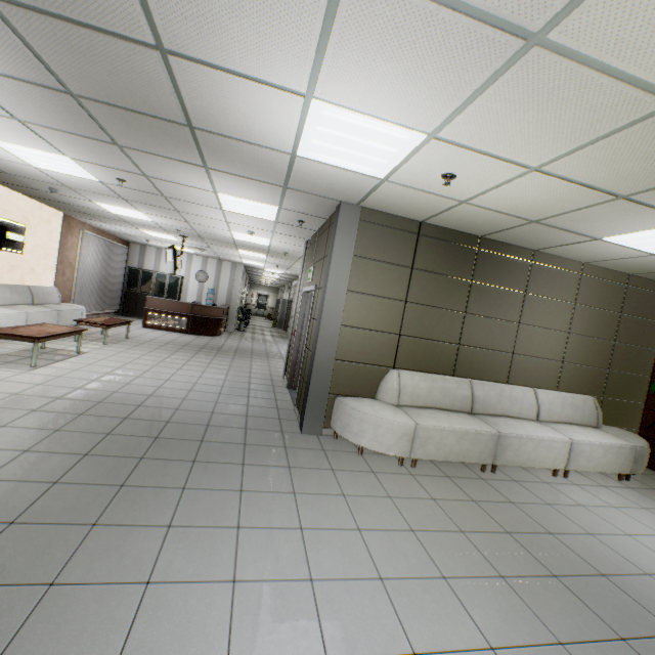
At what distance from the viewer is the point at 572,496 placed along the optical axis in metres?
4.12

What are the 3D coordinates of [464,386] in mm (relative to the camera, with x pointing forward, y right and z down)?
(4988, 2081, 896)

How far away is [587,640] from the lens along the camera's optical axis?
208 cm

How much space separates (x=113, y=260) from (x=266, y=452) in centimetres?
1280

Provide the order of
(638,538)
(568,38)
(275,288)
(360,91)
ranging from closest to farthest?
(568,38) < (360,91) < (638,538) < (275,288)

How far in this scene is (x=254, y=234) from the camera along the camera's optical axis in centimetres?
794

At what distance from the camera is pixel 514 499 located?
3.78 m

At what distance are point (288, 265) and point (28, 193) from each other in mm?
7687

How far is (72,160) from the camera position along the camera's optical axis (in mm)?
4762

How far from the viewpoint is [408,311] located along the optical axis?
486 centimetres

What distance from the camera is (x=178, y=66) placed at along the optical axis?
7.53ft

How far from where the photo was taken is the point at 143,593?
6.19 feet

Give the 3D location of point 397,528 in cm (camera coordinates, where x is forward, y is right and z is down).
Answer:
(288, 62, 177)

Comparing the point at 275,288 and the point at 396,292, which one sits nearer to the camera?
the point at 396,292

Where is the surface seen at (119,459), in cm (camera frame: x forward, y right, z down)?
(321, -204, 129)

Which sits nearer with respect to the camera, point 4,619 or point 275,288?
point 4,619

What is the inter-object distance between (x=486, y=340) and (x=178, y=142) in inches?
195

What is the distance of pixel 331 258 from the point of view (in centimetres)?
454

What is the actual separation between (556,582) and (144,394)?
5.40 metres

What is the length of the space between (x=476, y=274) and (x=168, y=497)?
15.9ft

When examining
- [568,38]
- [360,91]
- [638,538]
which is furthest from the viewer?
[638,538]

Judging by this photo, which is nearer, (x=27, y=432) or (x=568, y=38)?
(x=568, y=38)

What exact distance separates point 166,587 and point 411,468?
9.86 feet
